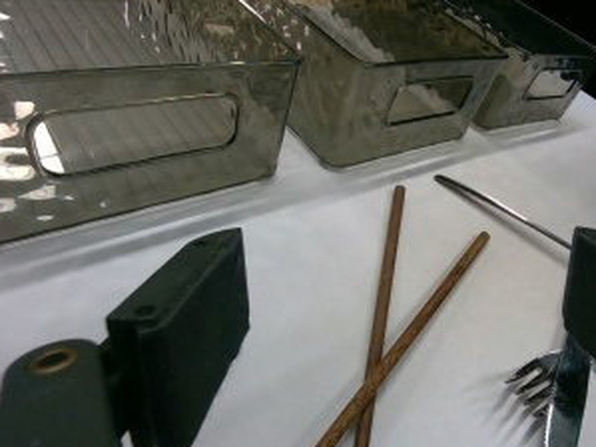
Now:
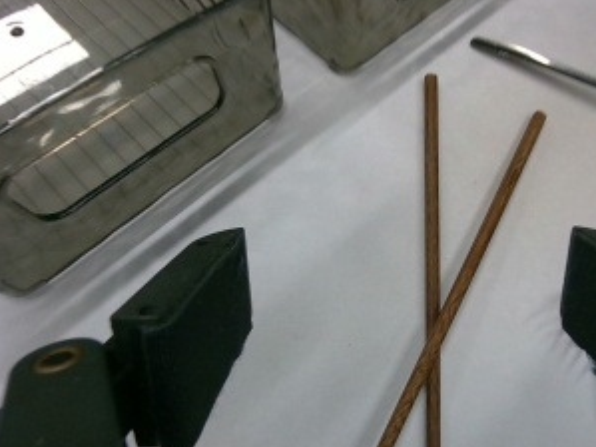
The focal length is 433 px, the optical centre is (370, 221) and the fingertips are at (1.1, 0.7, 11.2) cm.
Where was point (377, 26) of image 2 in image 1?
[364, 143]
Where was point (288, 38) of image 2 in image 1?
[290, 136]
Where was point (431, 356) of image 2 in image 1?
[368, 393]
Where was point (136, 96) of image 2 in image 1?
[174, 99]
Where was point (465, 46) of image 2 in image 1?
[430, 178]
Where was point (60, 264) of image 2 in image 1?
[21, 233]
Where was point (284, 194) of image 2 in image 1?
[257, 237]
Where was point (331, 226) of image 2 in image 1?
[293, 271]
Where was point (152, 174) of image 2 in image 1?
[143, 185]
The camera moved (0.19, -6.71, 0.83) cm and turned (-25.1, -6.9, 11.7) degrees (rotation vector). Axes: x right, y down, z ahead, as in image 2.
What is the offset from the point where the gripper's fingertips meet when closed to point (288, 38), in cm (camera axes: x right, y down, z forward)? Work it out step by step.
Same point in image 1: (290, 136)
Lens distortion: small
Corrected for the turn = (290, 136) rotated by (25.1, 6.9, -11.7) degrees = (293, -72)
Parallax in y = -72 - 38 = -110 px
Pixels from centre = -72 - 221 = -293 px
Depth = (focal length * move down - pixels from centre * move ahead) / parallax = (433 * (-6.71) - (-293) * 0.83) / (-110) = (-2905.43 - (-243.19)) / (-110) = -2662.24 / (-110) = 24.2 cm
Right of the camera = (x - centre x) * depth / focal length = (288 - 370) * 24.2 / 433 = -4.6 cm
Down from the camera = (y - centre y) * depth / focal length = (38 - 221) * 24.2 / 433 = -10.2 cm
Offset = (right, down, depth) - fingertips = (-4.6, -10.2, 24.2) - (1.1, 0.7, 11.2) = (-5.7, -10.9, 13.0) cm
Between the fingers? no
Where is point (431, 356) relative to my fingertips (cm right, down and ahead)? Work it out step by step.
Same point in image 1: (368, 393)
Lens distortion: small
Corrected for the turn = (368, 393) rotated by (25.1, 6.9, -11.7) degrees = (433, 189)
Parallax in y = 189 - 356 = -167 px
Pixels from centre = 189 - 221 = -32 px
Depth = (focal length * move down - pixels from centre * move ahead) / parallax = (433 * (-6.71) - (-32) * 0.83) / (-167) = (-2905.43 - (-26.56)) / (-167) = -2878.87 / (-167) = 17.2 cm
Right of the camera = (x - centre x) * depth / focal length = (431 - 370) * 17.2 / 433 = 2.4 cm
Down from the camera = (y - centre y) * depth / focal length = (356 - 221) * 17.2 / 433 = 5.4 cm
Offset = (right, down, depth) - fingertips = (2.4, 5.4, 17.2) - (1.1, 0.7, 11.2) = (1.3, 4.7, 6.0) cm
Between the fingers? no
